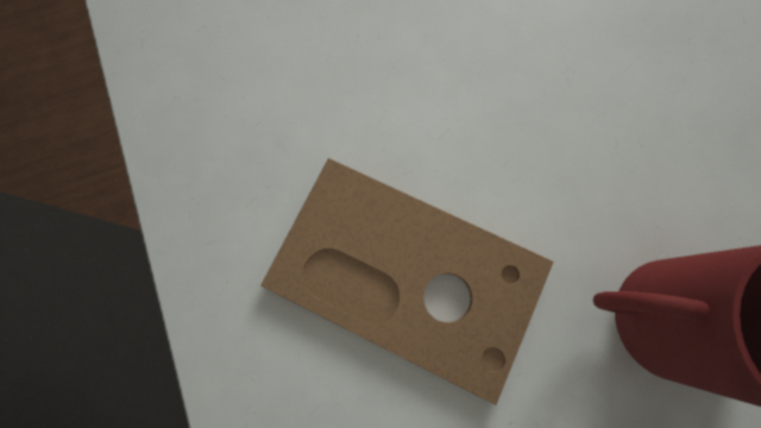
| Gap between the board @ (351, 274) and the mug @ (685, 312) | 0.032 metres |
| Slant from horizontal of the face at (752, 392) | 89° |
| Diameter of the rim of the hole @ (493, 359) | 0.016 metres |
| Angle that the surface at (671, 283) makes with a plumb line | 0° |
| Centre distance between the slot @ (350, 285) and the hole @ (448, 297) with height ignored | 0.068 metres |
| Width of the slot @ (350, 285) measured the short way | 0.037 metres |
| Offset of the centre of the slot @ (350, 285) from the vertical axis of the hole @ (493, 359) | 0.108 metres |
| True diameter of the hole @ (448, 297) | 0.034 metres |
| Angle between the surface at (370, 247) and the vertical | 90° |
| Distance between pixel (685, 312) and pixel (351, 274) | 0.194 metres |
